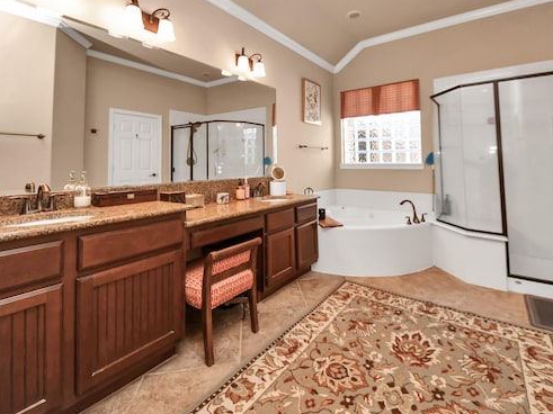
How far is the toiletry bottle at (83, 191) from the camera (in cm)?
167.3
